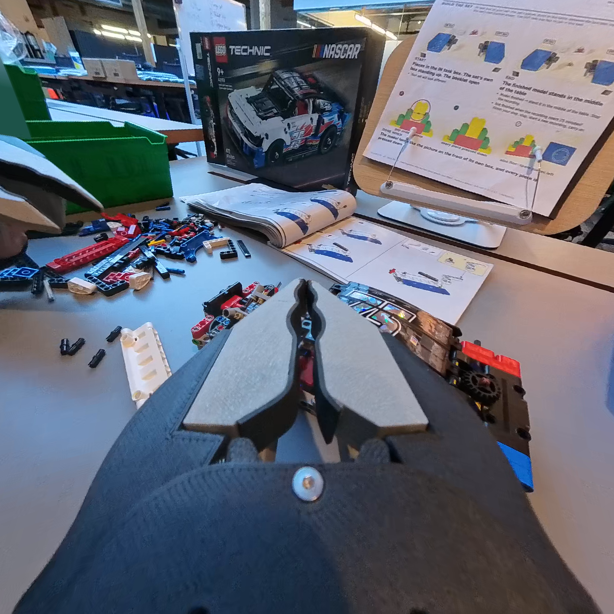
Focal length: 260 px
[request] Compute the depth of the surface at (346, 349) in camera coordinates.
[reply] The surface at (346, 349) is at a depth of 8.8 centimeters.
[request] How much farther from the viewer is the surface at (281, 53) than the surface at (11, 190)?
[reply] The distance from the camera to the surface at (281, 53) minus the distance to the surface at (11, 190) comes out to 27.2 centimeters.
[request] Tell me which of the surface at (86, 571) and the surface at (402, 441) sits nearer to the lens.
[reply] The surface at (86, 571) and the surface at (402, 441) differ in depth, and the closer of them is the surface at (86, 571).
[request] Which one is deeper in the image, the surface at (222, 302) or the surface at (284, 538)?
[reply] Comparing the surface at (222, 302) and the surface at (284, 538), the more distant object is the surface at (222, 302).
